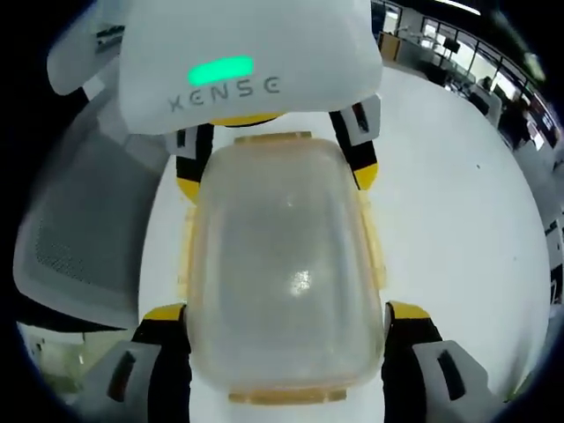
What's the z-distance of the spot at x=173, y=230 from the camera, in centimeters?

18.9 centimetres

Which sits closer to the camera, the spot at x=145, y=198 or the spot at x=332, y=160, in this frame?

the spot at x=332, y=160

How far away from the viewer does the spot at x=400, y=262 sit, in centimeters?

16.1 centimetres

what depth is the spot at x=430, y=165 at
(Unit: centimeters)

21.7 centimetres

